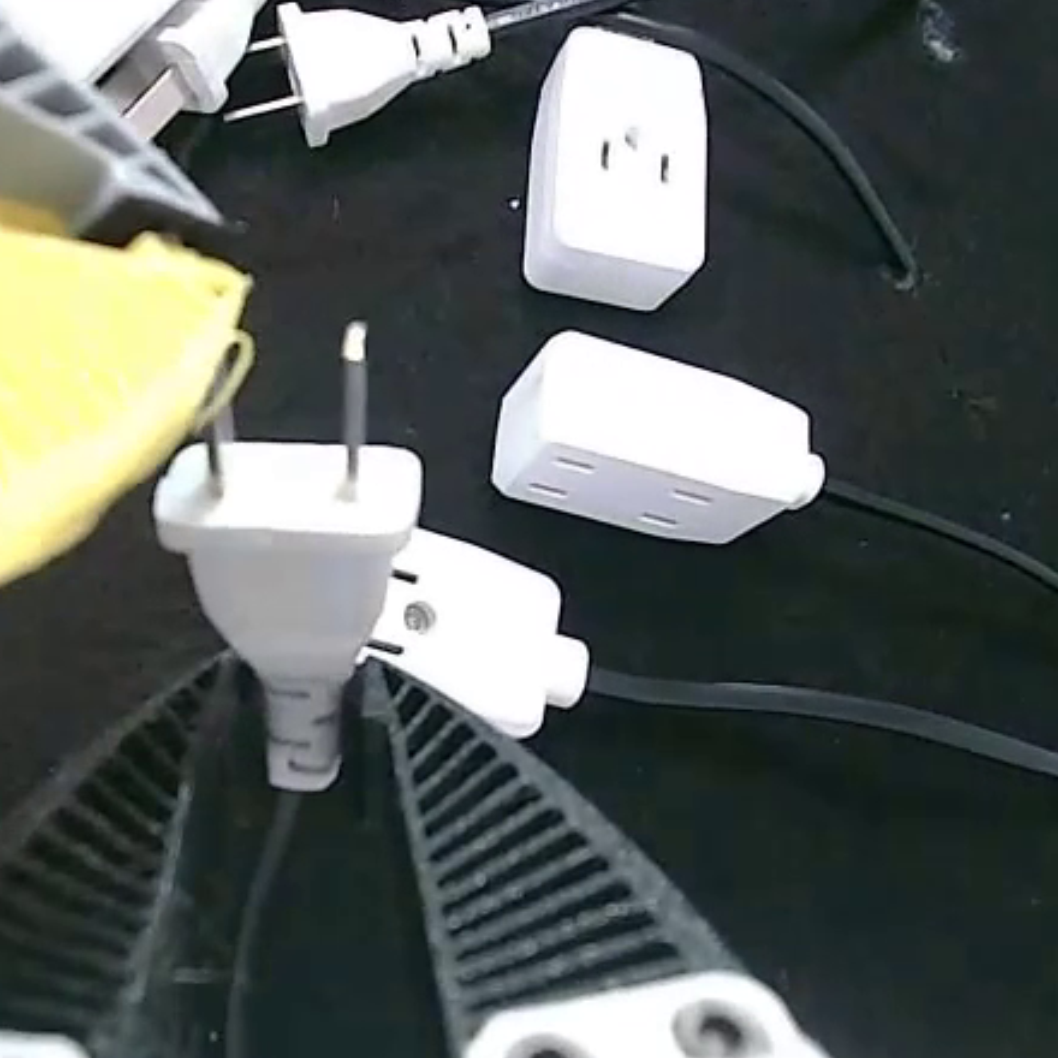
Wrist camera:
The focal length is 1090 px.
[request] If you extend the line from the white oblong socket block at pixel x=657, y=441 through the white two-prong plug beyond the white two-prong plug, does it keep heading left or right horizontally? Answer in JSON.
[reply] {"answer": "left"}
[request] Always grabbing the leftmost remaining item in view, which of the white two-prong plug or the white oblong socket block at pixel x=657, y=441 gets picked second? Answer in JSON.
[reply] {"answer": "the white oblong socket block"}
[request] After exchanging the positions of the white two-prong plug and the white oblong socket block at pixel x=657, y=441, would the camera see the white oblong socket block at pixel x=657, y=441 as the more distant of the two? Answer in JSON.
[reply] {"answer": "no"}
